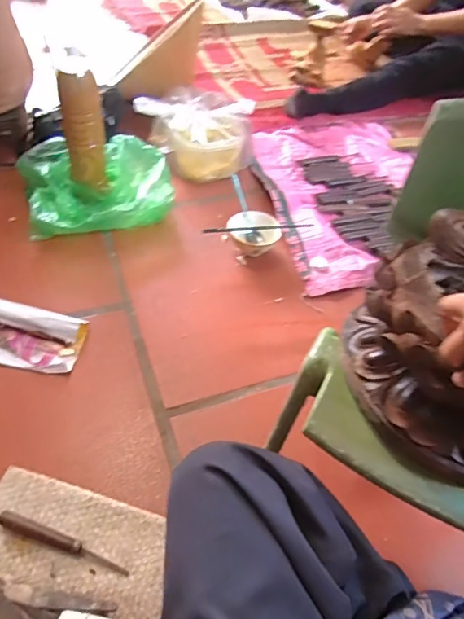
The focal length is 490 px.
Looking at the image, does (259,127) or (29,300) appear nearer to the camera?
(29,300)

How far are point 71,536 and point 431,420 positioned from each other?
48.2 cm

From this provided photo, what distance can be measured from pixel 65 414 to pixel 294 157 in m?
0.821

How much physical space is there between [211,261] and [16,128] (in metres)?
0.567

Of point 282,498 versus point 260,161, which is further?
point 260,161

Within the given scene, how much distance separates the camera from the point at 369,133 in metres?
1.337

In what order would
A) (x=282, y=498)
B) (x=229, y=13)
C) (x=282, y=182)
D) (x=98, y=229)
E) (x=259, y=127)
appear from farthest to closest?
(x=229, y=13), (x=259, y=127), (x=282, y=182), (x=98, y=229), (x=282, y=498)

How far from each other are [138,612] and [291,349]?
1.506 feet

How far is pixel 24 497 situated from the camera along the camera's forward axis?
66.4 centimetres

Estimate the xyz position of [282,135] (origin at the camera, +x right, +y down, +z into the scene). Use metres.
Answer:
(0.132, -0.459, 1.280)

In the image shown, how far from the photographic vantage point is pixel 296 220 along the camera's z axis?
3.531ft

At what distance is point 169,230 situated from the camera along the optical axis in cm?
105.2

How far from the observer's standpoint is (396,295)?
45.7cm

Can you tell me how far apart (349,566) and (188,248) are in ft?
2.308

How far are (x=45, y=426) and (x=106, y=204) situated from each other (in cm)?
49.2

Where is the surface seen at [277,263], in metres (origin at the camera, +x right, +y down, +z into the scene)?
(0.095, -0.095, 1.002)

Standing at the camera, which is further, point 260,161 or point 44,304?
point 260,161

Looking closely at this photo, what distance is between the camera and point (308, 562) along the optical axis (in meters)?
0.446

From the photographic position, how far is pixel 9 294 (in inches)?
35.82

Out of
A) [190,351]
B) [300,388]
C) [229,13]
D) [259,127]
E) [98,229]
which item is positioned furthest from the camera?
[229,13]

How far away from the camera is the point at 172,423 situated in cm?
76.4

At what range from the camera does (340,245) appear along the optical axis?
3.411 ft

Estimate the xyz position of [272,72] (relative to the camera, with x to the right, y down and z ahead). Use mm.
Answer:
(125, -731, 1500)
